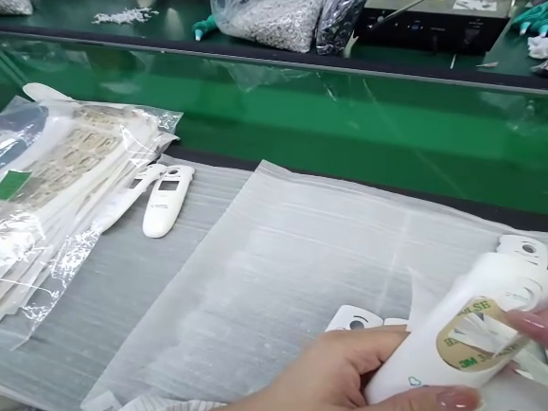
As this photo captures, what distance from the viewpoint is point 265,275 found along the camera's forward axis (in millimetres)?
289

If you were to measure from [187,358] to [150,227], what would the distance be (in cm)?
18.9

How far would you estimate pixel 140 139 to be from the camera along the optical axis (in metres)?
0.416

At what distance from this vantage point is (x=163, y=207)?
0.351 m

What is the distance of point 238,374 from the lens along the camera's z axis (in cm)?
22.2

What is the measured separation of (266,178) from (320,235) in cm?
11.4

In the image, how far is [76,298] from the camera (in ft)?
0.953

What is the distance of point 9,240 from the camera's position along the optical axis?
32.7 cm

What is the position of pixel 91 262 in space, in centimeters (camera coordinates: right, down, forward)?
(-20.1, 8.5, 31.8)

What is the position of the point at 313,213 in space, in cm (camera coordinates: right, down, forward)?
(4.5, 1.3, 33.0)

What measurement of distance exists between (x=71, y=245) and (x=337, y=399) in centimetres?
32.9

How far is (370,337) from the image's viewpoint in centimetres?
13.6

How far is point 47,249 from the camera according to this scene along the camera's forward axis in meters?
0.323

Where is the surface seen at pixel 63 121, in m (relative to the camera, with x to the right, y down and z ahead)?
(-0.294, -0.152, 0.446)

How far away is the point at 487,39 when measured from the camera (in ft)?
1.763

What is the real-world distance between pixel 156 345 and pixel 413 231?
0.962 ft

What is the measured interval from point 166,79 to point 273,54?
2.803 feet
